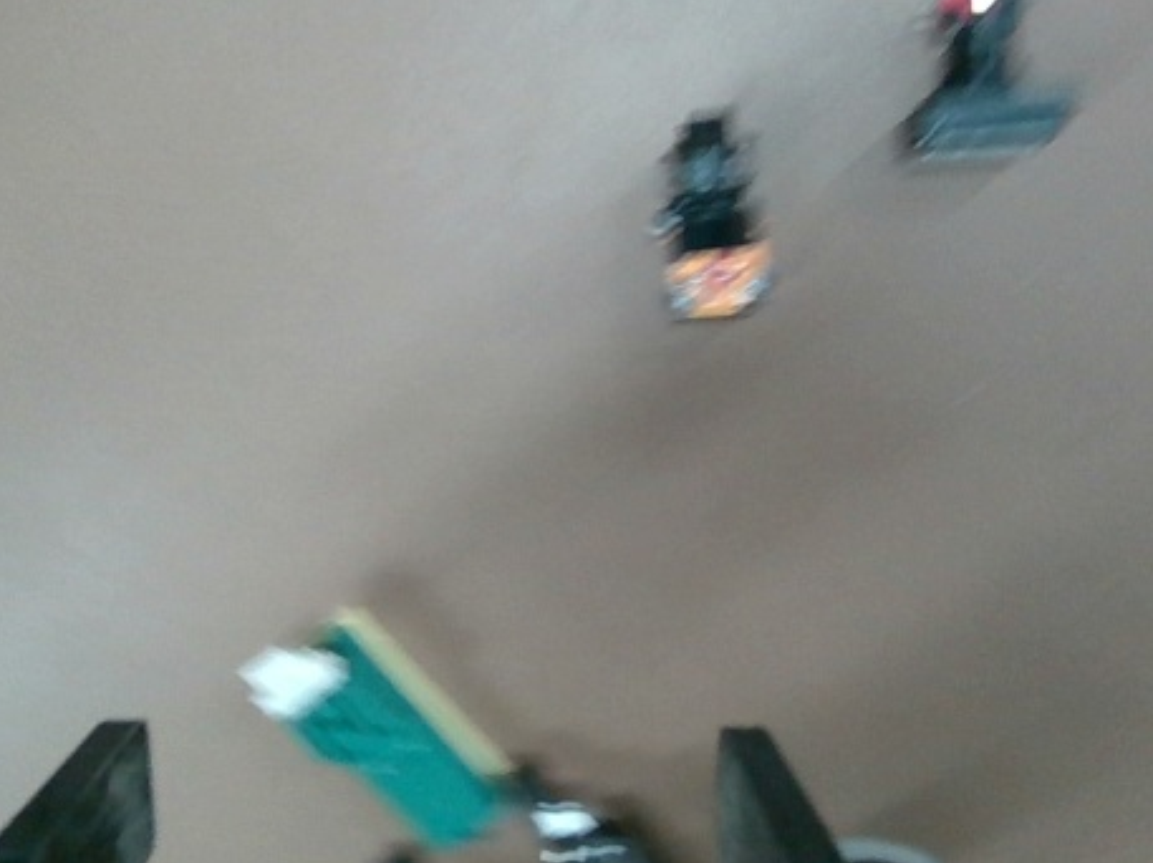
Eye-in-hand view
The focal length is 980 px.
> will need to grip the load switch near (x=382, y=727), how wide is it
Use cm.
5.7
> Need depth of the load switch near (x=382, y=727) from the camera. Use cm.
44.2
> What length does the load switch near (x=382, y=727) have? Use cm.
12.1
